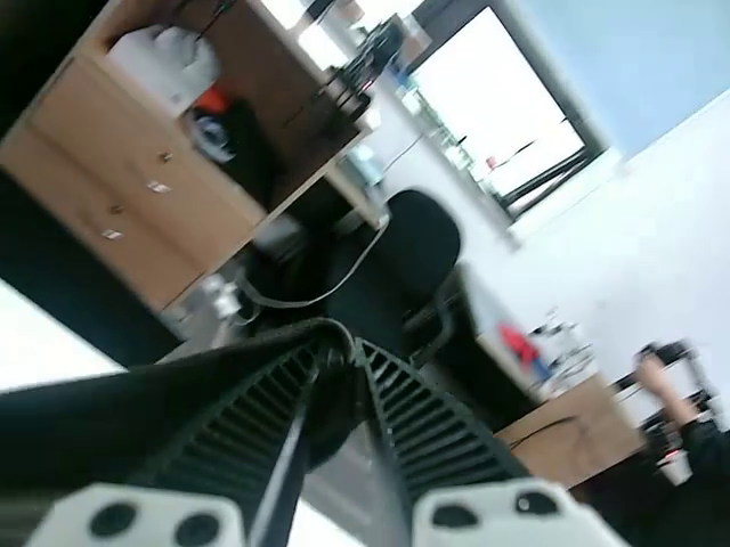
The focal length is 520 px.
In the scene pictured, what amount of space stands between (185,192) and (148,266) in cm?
27.4

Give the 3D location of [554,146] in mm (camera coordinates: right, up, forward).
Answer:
(883, 556, 2344)

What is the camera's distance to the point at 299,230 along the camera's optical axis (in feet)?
6.84

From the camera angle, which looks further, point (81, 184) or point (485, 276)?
point (485, 276)

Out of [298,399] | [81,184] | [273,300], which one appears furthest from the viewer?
[273,300]

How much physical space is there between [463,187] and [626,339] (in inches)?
43.84

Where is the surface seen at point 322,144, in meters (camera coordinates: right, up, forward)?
(-0.115, 0.385, 1.586)

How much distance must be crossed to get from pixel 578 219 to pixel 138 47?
1908mm

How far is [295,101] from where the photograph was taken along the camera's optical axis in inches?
62.58

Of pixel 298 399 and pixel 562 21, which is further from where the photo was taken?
pixel 562 21

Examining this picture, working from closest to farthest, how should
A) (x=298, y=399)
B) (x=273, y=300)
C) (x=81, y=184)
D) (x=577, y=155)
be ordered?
(x=298, y=399) → (x=81, y=184) → (x=273, y=300) → (x=577, y=155)

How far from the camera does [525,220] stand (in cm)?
241.6

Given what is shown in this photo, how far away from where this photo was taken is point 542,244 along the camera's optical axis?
2428mm

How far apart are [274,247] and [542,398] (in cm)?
118.9

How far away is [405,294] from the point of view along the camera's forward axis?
2.16m

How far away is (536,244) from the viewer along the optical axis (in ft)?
7.97

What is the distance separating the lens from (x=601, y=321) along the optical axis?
2.53 meters

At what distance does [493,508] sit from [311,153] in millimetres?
1581

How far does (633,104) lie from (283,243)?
1.58m

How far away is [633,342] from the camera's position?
2.55 m

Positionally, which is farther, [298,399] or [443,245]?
[443,245]

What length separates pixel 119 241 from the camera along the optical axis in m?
1.51

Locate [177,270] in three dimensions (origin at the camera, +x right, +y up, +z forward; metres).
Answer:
(-0.540, -0.004, 1.532)
